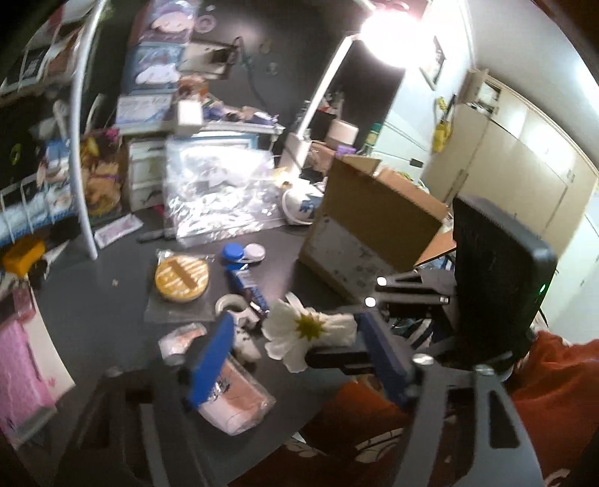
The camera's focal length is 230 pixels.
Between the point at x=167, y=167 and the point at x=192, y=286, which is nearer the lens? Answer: The point at x=192, y=286
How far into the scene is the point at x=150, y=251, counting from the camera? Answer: 27.9 centimetres
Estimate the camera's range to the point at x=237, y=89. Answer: 46.1 centimetres
